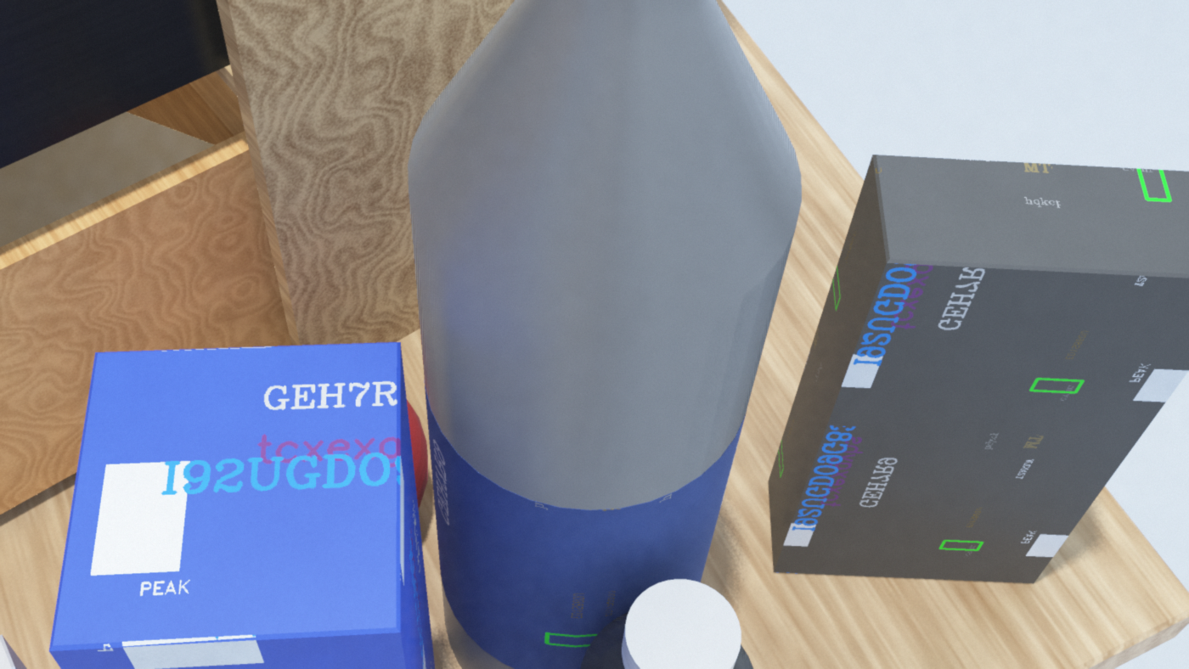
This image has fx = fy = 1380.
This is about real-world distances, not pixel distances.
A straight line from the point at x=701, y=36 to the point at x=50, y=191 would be 37.3 centimetres long.
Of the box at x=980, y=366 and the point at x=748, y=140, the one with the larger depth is the box at x=980, y=366.
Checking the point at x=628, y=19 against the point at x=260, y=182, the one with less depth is the point at x=628, y=19.
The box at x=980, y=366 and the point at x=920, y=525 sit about 9.8 centimetres from each other.
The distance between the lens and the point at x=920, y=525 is 47.6 centimetres.
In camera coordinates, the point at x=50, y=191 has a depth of 55.0 centimetres.
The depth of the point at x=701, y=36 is 26.3 centimetres.
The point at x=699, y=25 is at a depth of 26.1 centimetres.
